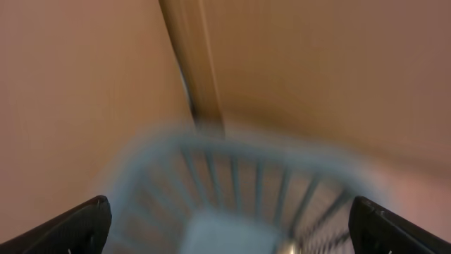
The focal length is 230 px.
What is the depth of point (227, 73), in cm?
53.7
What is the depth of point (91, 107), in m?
0.36
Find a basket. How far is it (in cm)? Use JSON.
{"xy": [212, 195], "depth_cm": 41.8}
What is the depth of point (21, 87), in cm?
26.1
